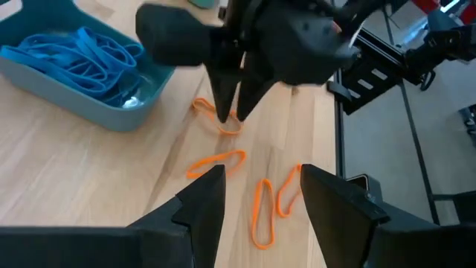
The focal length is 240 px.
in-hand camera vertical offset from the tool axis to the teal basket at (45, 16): 8.8 cm up
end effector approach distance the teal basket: 17.6 cm
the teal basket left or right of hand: left
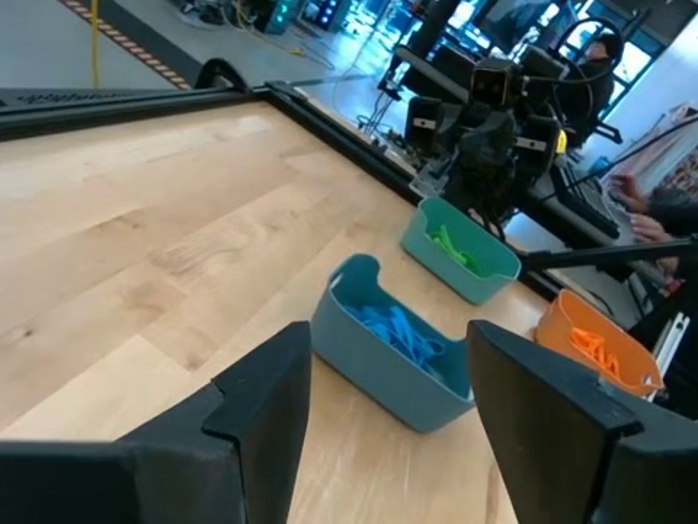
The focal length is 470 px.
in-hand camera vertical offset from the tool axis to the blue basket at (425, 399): 16.2 cm down
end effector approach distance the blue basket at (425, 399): 20.6 cm
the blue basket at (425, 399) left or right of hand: right
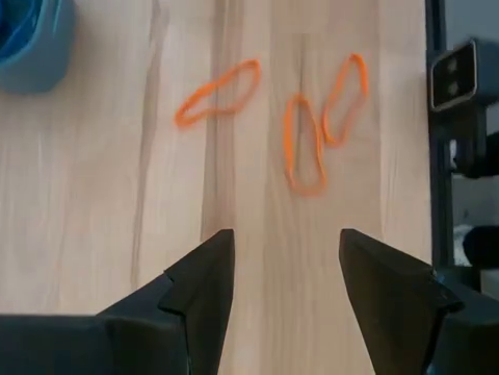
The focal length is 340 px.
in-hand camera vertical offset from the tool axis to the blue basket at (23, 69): 5.6 cm up
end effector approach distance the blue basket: 10.9 cm
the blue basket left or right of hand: left
